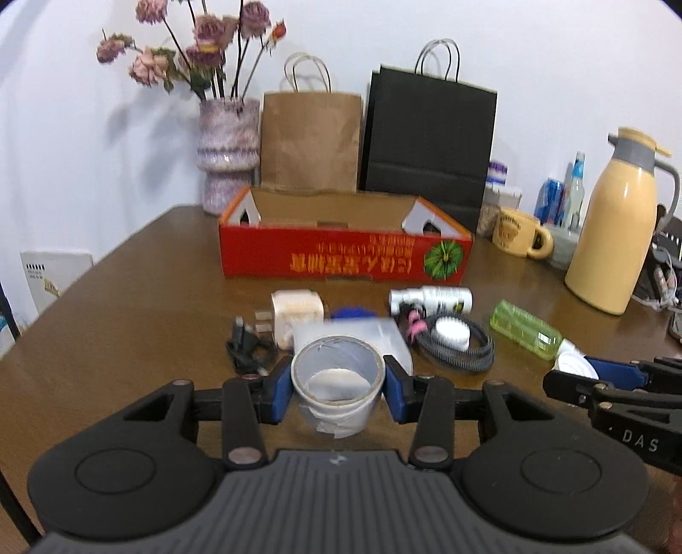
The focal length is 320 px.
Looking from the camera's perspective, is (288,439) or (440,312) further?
(440,312)

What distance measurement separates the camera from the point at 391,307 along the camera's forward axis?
34.7 centimetres

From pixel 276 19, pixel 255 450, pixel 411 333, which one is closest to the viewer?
pixel 255 450

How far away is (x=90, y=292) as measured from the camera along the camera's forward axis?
0.318 metres

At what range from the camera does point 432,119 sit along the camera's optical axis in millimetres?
544

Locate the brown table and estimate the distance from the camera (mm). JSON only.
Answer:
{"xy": [128, 306], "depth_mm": 306}

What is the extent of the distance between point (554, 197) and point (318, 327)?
0.767 m

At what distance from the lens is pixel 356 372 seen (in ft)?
0.474

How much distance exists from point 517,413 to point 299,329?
18.3cm

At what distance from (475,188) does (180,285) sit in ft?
1.892

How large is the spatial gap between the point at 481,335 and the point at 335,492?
30.1 cm

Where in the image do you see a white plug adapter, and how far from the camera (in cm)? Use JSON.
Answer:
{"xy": [298, 311], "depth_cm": 26.8}

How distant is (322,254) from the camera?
1.265ft

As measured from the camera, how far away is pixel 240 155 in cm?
56.2

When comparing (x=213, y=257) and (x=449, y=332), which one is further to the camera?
(x=213, y=257)

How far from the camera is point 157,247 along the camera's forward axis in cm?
45.5

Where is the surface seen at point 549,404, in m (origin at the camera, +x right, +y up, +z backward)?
(0.194, -0.111, -0.233)

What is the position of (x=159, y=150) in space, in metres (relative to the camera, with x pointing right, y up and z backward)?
(-0.443, 0.331, -0.643)

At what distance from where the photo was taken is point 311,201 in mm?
578
